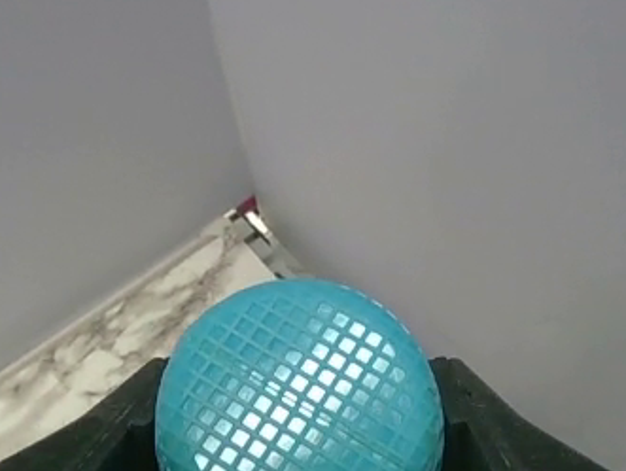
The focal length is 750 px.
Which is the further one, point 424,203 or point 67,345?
point 67,345

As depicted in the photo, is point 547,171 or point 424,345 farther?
point 424,345

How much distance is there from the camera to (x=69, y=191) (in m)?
0.558

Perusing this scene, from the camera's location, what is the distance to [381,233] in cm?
51.7

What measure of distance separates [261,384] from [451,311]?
1.320 ft

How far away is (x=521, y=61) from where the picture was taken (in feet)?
0.997

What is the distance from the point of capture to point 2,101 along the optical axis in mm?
475

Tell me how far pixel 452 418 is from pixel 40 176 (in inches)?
18.93

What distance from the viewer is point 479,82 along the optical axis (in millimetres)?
334

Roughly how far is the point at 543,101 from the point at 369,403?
234mm

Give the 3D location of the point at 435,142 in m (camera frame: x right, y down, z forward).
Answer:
(0.065, -0.048, 0.392)

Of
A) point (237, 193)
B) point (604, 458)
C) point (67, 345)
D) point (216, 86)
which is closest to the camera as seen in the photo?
point (604, 458)

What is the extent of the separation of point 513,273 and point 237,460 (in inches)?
12.77

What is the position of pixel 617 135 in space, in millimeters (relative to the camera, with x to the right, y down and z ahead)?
(117, -38, 282)

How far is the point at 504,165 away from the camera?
0.353 metres

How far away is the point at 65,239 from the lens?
1.928 ft

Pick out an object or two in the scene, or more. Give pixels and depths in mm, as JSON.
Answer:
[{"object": "teal microphone", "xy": [295, 407], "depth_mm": 103}]

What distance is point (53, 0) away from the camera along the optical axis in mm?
454
